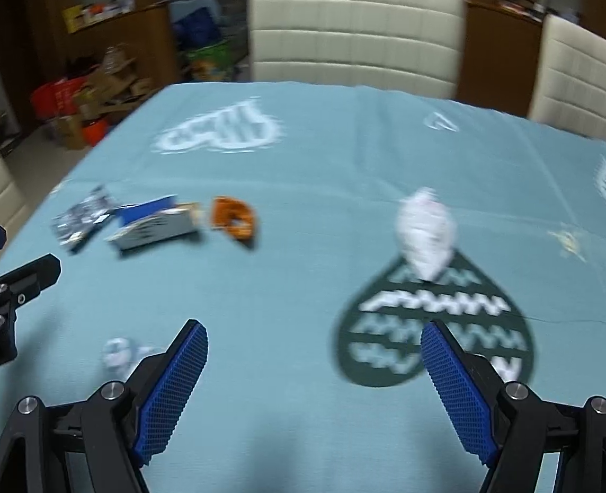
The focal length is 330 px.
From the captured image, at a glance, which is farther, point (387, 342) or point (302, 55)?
point (302, 55)

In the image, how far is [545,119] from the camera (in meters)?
0.513

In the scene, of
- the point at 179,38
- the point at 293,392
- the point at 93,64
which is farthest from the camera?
the point at 179,38

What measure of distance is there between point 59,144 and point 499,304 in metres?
3.038

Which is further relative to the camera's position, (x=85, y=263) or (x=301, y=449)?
(x=85, y=263)

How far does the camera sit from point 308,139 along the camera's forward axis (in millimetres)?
367

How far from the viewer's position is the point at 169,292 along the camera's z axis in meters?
0.233

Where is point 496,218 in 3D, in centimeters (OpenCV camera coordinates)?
(18.4, -2.7, 27.3)

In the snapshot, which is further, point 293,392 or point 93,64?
point 93,64

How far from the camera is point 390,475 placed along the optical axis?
0.476 feet

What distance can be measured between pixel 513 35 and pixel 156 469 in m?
2.075

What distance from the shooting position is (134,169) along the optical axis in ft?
1.141

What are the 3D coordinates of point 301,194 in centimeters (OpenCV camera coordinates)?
(-0.2, -4.8, 30.1)

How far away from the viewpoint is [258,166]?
1.093ft

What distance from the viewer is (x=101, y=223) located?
0.930 feet

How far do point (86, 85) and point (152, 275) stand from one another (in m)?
2.341

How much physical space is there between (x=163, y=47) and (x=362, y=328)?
7.564ft

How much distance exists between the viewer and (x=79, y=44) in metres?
1.664

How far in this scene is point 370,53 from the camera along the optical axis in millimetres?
519

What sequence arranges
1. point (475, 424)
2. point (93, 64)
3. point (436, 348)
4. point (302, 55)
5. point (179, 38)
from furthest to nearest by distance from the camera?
point (179, 38) → point (93, 64) → point (302, 55) → point (436, 348) → point (475, 424)

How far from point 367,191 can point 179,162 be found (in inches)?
8.44

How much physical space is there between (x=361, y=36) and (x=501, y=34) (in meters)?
1.439

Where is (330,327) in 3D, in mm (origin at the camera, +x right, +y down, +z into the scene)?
(18, 54, 211)
